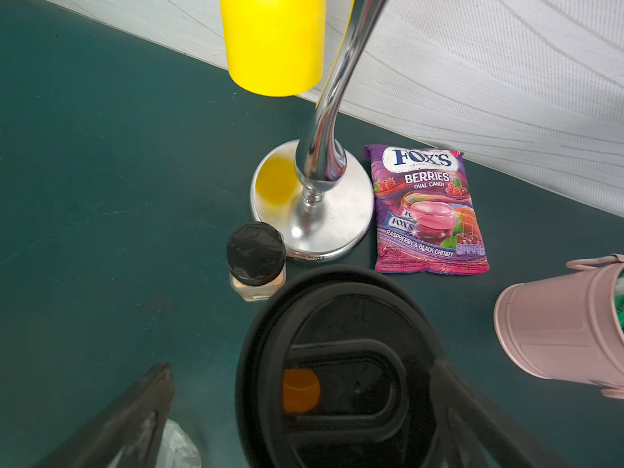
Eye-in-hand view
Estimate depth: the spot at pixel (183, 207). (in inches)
11.8 in
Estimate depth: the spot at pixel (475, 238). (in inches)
12.5 in
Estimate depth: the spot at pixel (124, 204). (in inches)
11.4 in
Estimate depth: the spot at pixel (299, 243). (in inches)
11.2 in
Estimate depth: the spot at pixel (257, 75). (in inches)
8.0 in
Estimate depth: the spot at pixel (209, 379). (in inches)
9.8 in
